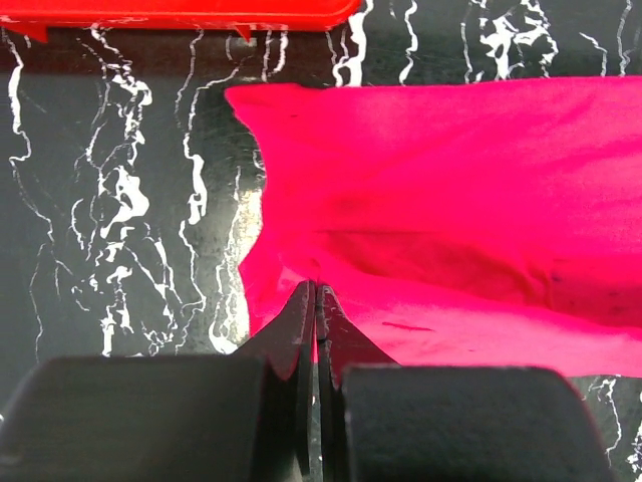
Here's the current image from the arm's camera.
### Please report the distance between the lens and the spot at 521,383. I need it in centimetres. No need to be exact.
3 centimetres

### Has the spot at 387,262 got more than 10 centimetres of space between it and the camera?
yes

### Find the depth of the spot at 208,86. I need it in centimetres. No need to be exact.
28 centimetres

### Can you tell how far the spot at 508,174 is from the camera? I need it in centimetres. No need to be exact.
27 centimetres

